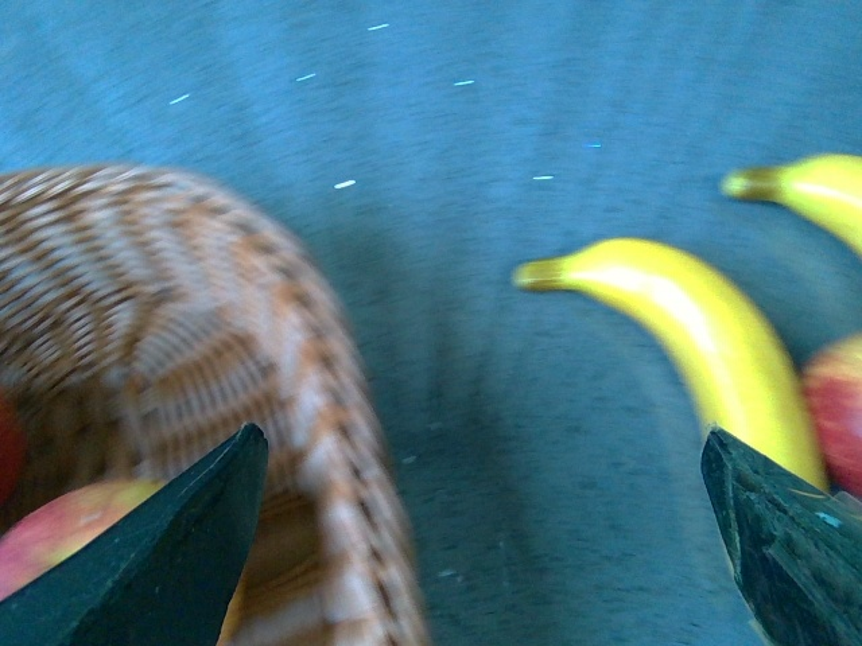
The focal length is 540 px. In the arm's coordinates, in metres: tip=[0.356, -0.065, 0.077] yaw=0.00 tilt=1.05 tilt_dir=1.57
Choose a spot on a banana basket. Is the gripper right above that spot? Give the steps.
Banana basket: at (169, 319)
Where the gripper would land: (440, 553)
Gap right in the image ≈ -0.131 m
Gap up in the image ≈ 0.099 m
Image right, in the arm's axes = (cos(yaw), sin(yaw)) = (cos(0.00), sin(0.00)) = (1.000, 0.000)
Image up, in the arm's axes = (-sin(yaw), cos(yaw)) = (0.000, 1.000)
Move = gap right × image right + gap up × image up = -0.131 × (1.000, 0.000) + 0.099 × (0.000, 1.000) = (-0.131, 0.099) m
Goal = tip + move = (0.356, -0.065) + (-0.131, 0.099) = (0.225, 0.034) m
Distance to move = √((-0.131)² + 0.099²) = 0.164 m
Lined up (within 0.02 m)? 0.164 ≥ 0.02, so no
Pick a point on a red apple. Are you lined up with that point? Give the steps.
Red apple: at (833, 373)
Where the gripper would land: (440, 553)
Gap right in the image ≈ 0.158 m
Gap up in the image ≈ 0.064 m
Image right, in the arm's axes = (cos(yaw), sin(yaw)) = (cos(0.00), sin(0.00)) = (1.000, 0.000)
Image up, in the arm's axes = (-sin(yaw), cos(yaw)) = (0.000, 1.000)
Move = gap right × image right + gap up × image up = 0.158 × (1.000, 0.000) + 0.064 × (0.000, 1.000) = (0.158, 0.064) m
Goal = tip + move = (0.356, -0.065) + (0.158, 0.064) = (0.514, -0.001) m
Distance to move = √(0.158² + 0.064²) = 0.170 m
Lined up (within 0.02 m)? 0.170 ≥ 0.02, so no
